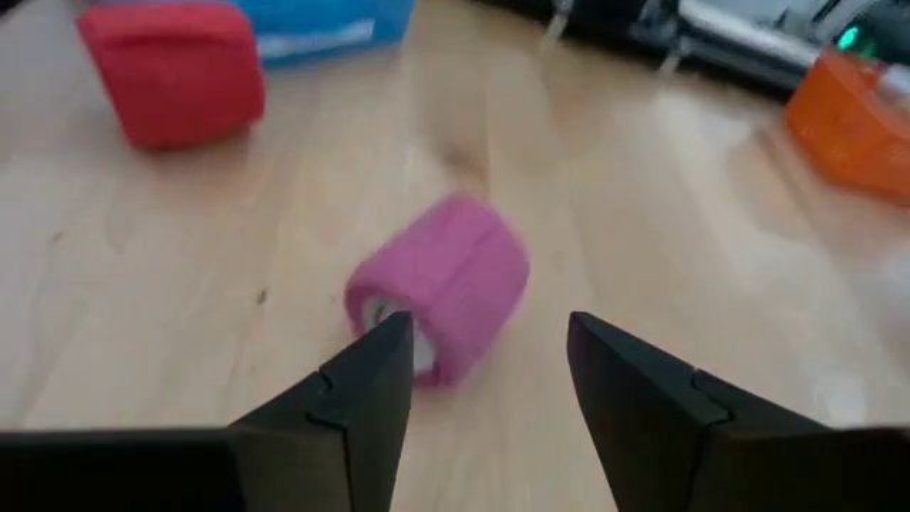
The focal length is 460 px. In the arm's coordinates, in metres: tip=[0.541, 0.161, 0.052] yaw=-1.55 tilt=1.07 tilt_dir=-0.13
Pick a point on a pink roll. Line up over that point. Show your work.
Pink roll: at (437, 285)
Going straight down, the gripper lands at: (434, 421)
Error right in the image ≈ -0.012 m
Error up in the image ≈ 0.022 m
Image right, in the arm's axes = (cos(yaw), sin(yaw)) = (cos(-1.55), sin(-1.55)) = (0.021, -1.000)
Image up, in the arm's axes = (-sin(yaw), cos(yaw)) = (1.000, 0.021)
Move = error right * image right + error up * image up = -0.012 * (0.021, -1.000) + 0.022 * (1.000, 0.021) = (0.022, 0.012) m
Goal = tip + move = (0.541, 0.161) + (0.022, 0.012) = (0.563, 0.173) m
Distance to move = sqrt(0.022^2 + 0.012^2) = 0.025 m
Lined up before the move (within 0.02 m)? 0.025 >= 0.02, so no
